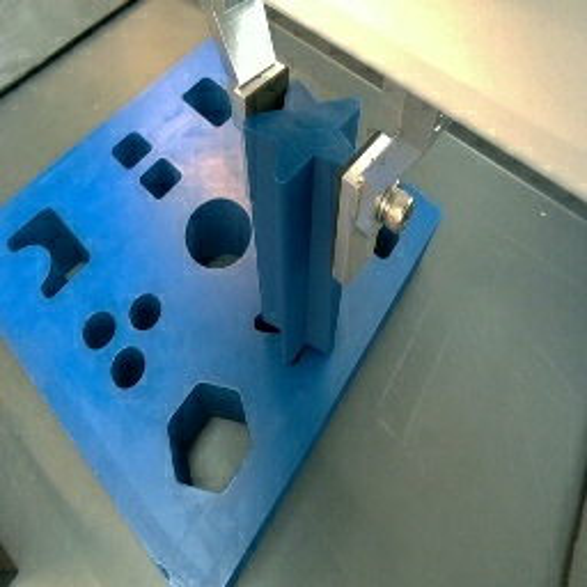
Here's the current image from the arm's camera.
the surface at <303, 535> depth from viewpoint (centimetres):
21
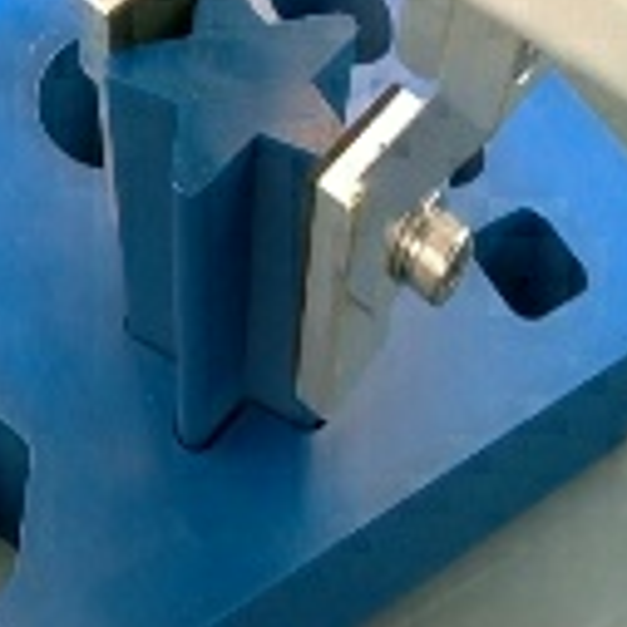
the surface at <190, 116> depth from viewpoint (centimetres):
12
